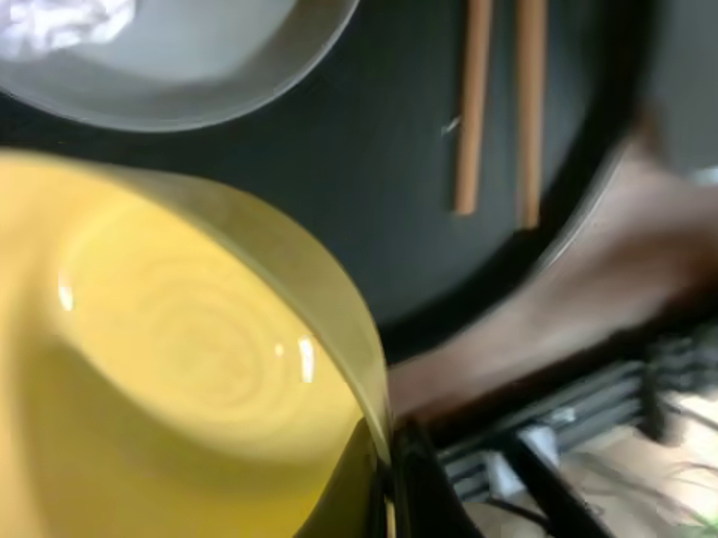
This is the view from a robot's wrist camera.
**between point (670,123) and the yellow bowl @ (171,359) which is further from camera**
Point (670,123).

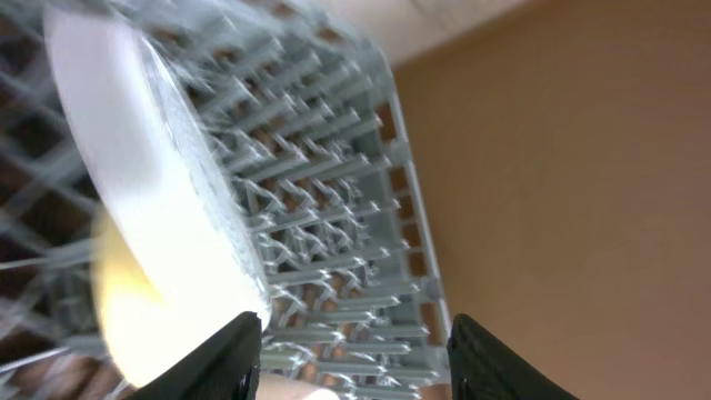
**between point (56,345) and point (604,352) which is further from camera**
Point (604,352).

